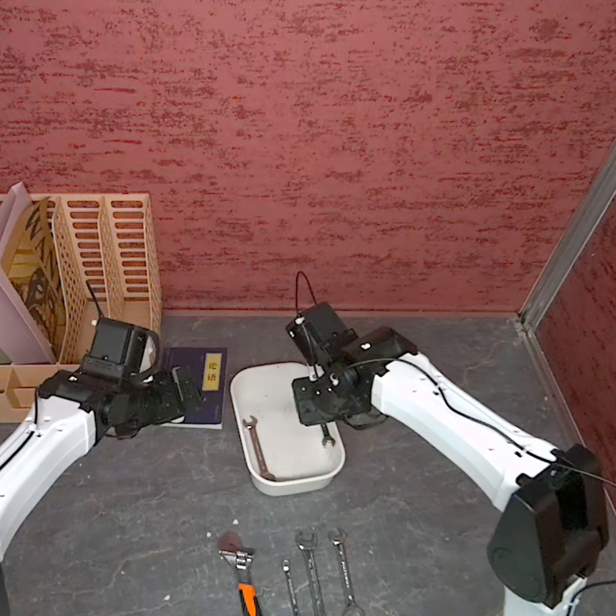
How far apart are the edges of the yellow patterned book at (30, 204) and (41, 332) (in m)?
0.23
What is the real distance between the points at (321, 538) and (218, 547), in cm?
16.6
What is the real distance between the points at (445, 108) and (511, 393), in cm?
54.4
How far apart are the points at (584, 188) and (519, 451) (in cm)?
75.7
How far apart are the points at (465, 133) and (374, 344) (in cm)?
53.7
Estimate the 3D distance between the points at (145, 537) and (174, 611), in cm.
12.8
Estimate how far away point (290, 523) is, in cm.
93.5
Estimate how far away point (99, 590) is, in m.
0.87
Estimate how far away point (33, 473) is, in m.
0.52
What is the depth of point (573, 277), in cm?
113.5
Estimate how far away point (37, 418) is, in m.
0.57
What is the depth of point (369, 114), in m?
0.92
